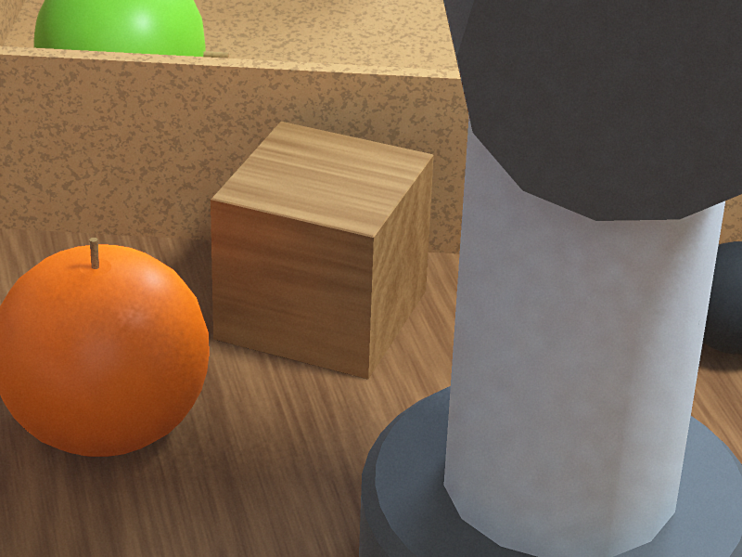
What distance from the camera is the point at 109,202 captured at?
697 millimetres

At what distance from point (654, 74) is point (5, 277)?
338mm

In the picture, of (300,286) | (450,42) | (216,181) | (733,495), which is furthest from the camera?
(450,42)

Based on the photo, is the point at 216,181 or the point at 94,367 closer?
the point at 94,367

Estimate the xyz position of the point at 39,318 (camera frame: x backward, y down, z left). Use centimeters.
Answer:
(-56.0, 1.2, 10.1)

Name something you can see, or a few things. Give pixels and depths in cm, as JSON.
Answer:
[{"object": "block", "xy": [321, 248], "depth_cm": 61.1}]

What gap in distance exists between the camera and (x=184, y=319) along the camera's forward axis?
573 millimetres

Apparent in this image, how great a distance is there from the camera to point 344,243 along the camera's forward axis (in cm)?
60.6

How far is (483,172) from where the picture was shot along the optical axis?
1.514ft

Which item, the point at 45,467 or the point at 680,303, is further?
the point at 45,467

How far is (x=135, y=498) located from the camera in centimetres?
57.8

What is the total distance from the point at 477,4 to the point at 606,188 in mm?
57

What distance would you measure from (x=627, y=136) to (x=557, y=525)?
131 millimetres

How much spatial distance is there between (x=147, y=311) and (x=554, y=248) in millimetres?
158

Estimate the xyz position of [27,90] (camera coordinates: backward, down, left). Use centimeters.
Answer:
(-67.2, -6.9, 12.6)

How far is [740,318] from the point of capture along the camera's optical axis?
0.628 metres

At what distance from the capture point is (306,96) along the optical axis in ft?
2.187

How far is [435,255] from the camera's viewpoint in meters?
0.700
